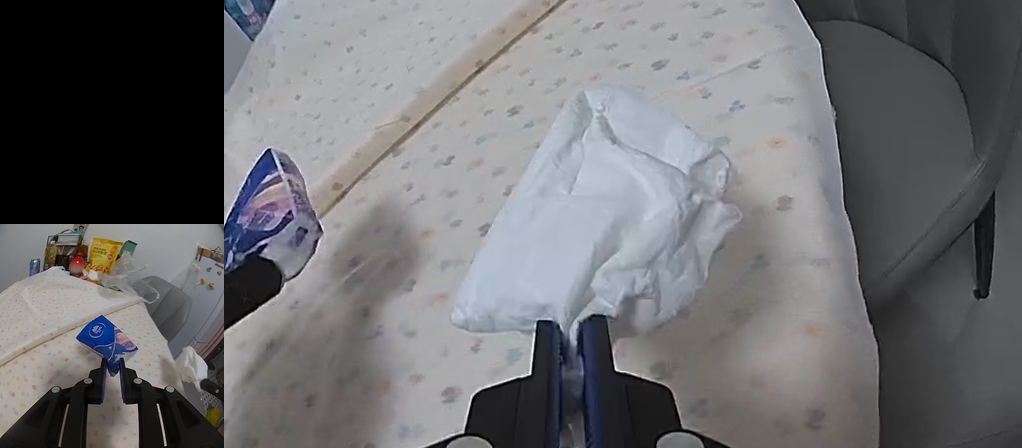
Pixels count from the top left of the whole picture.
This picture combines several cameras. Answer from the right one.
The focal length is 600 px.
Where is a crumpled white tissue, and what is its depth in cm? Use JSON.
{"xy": [613, 214], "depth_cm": 13.5}
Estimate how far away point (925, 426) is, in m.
0.703
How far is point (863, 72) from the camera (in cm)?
63.1
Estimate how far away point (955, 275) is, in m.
0.824
